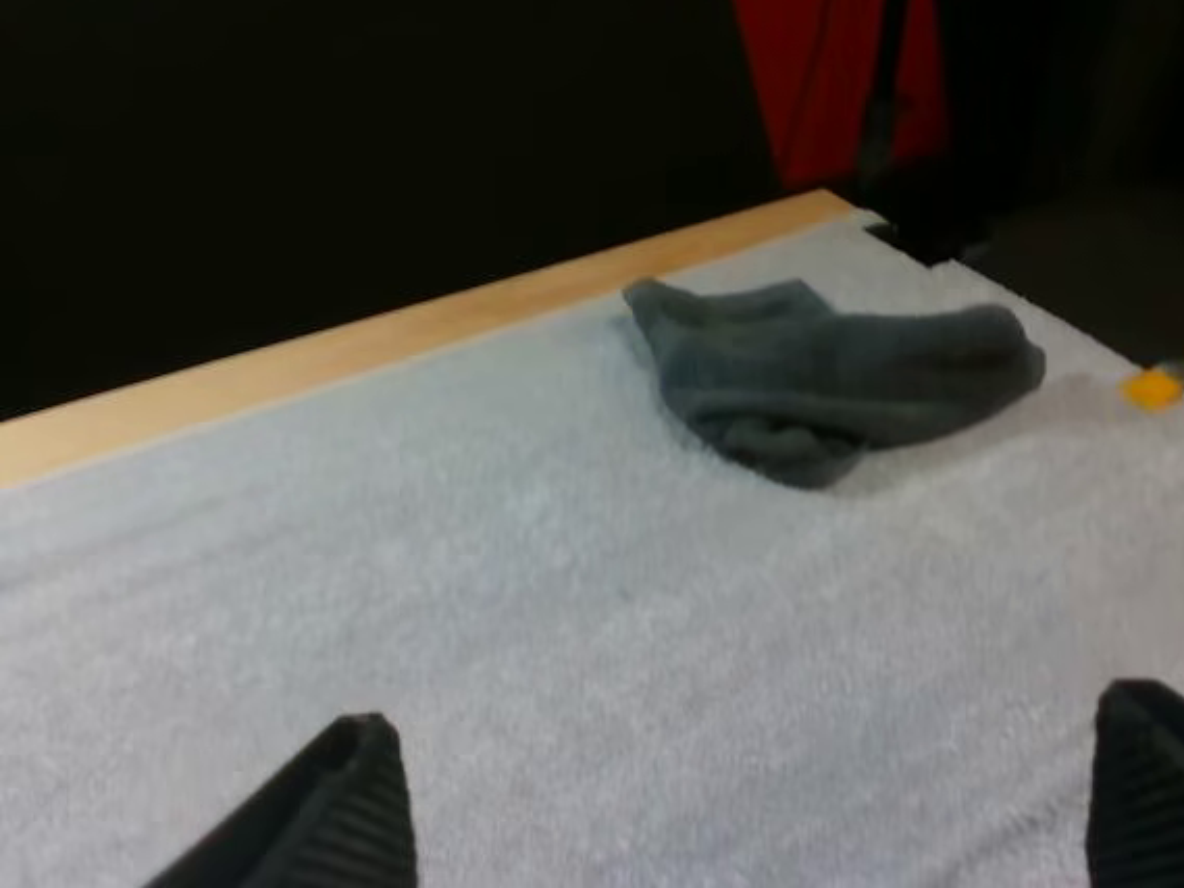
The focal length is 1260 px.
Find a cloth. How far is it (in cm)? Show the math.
Pixel: (793, 387)
Opposite edges: (660, 383), (1039, 383)
Span in the image = 1039 - 660 = 379 px
True span ~ 20.7 cm
Depth = focal length * true span / span in the image = 1260 * 20.7 / 379 = 68.8 cm
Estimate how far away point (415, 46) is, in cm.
95.3
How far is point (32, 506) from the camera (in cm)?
58.6
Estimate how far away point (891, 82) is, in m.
1.08
